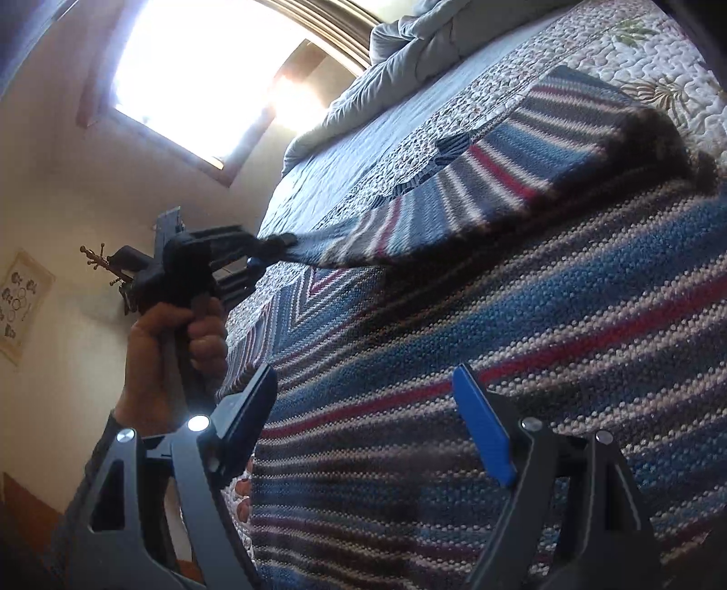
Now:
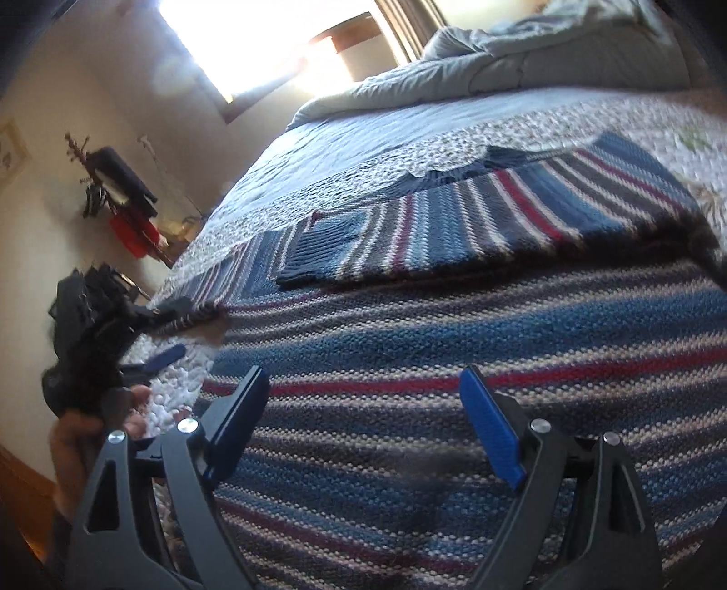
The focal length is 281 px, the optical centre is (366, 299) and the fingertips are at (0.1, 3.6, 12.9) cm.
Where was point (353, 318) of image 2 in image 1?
[352, 351]
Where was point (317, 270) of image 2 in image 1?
[325, 310]
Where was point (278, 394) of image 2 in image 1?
[302, 429]
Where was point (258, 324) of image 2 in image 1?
[288, 373]
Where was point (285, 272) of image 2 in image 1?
[300, 321]
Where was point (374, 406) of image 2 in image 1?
[374, 421]
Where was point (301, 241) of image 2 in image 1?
[310, 289]
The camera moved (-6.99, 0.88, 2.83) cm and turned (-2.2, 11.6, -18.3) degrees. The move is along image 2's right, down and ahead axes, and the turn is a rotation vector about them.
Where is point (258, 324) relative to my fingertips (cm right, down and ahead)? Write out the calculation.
In image 1: (288, 373)
Lens distortion: small
With the camera's turn undone = (288, 373) rotated by (2.2, -11.6, 18.3) degrees = (204, 328)
Disparity in x = 204 - 258 = -54 px
Pixels from centre = 204 - 366 = -162 px
Depth = (focal length * move right - pixels from centre * move ahead) / disparity = (281 * (-6.99) - (-162) * 2.83) / (-54) = (-1964.19 - (-458.46)) / (-54) = -1505.73 / (-54) = 27.9 cm
Right of the camera ≈ -11.3 cm
Down from the camera ≈ 2.6 cm
From the fingertips = (right, down, depth) - fingertips = (-11.3, 2.6, 27.9) - (0.1, 3.6, 12.9) = (-11.4, -1.0, 15.0) cm
Between the fingers? no
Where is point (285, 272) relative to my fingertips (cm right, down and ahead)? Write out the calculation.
In image 1: (300, 321)
Lens distortion: small
With the camera's turn undone = (300, 321) rotated by (2.2, -11.6, 18.3) degrees = (235, 279)
Disparity in x = 235 - 285 = -50 px
Pixels from centre = 235 - 366 = -131 px
Depth = (focal length * move right - pixels from centre * move ahead) / disparity = (281 * (-6.99) - (-131) * 2.83) / (-50) = (-1964.19 - (-370.73)) / (-50) = -1593.46 / (-50) = 31.9 cm
Right of the camera ≈ -9.5 cm
Down from the camera ≈ -3.1 cm
From the fingertips = (right, down, depth) - fingertips = (-9.5, -3.1, 31.9) - (0.1, 3.6, 12.9) = (-9.6, -6.7, 19.0) cm
Between the fingers? no
